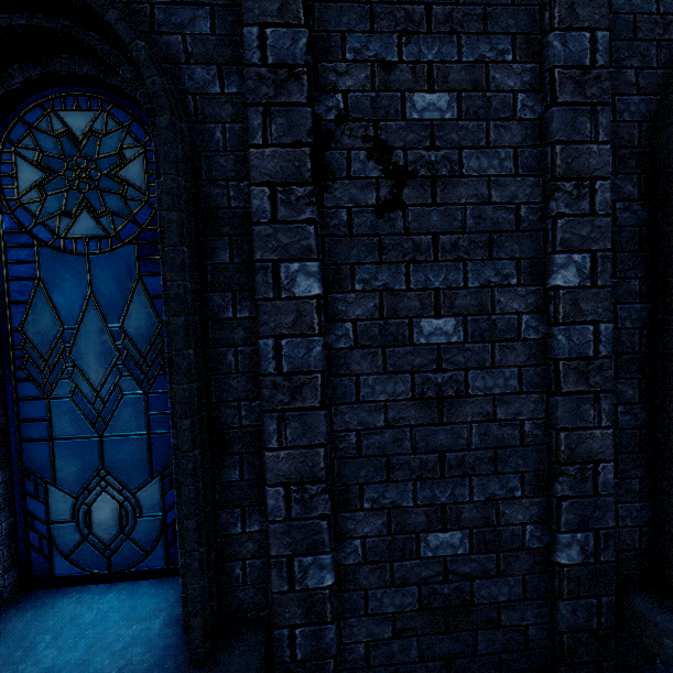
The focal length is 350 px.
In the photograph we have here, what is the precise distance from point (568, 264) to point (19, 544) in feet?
14.7

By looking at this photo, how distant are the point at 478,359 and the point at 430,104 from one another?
69.0 inches

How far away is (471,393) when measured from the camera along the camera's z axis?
245cm

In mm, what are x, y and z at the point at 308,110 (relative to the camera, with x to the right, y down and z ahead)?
(-173, -1433, 2223)

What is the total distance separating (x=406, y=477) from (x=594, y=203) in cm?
226

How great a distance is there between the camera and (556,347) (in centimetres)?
241

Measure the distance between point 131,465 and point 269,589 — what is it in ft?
4.49

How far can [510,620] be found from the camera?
8.37 ft

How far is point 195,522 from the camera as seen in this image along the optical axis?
6.87ft

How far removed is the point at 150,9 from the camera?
2194 mm

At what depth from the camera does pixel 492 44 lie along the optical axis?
235 cm

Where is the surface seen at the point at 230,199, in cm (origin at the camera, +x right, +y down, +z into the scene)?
(-69, -89, 228)

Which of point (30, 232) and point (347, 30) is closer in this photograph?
point (347, 30)

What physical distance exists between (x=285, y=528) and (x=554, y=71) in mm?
3507

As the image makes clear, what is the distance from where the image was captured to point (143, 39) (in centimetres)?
204

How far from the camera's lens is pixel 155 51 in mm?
2208

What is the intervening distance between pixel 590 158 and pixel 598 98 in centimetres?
40

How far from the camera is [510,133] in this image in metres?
2.38

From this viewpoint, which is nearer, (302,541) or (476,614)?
(302,541)

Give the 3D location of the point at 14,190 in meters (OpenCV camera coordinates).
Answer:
(-2.34, -1.07, 2.56)
